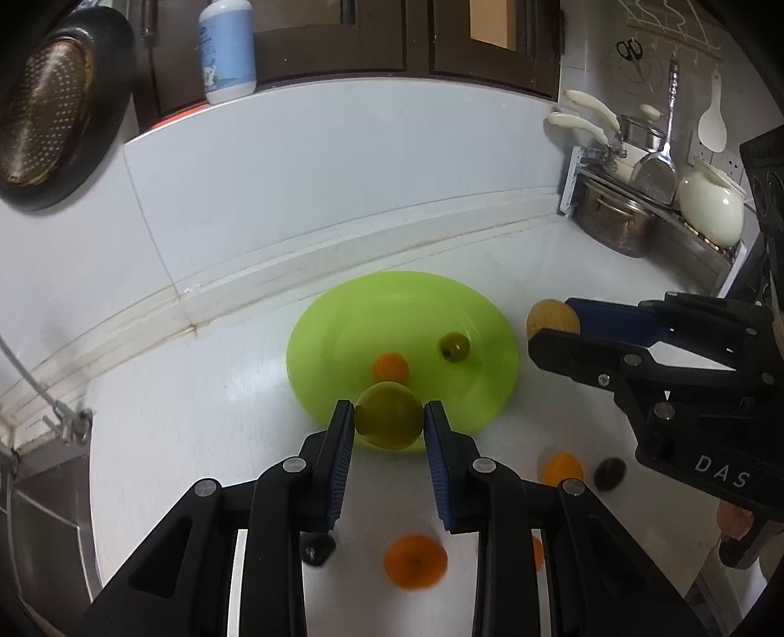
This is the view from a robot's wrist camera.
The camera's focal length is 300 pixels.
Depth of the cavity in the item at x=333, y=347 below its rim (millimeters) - 15 millimeters
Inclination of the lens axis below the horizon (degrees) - 43°
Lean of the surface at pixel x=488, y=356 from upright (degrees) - 72°
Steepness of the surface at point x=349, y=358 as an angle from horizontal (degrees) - 3°
